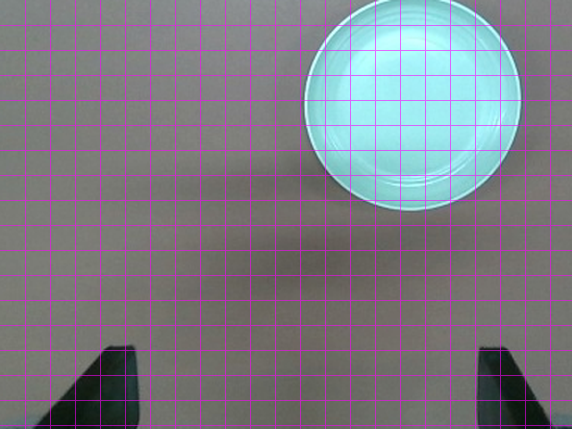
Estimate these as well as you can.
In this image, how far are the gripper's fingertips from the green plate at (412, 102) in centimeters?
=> 40.3
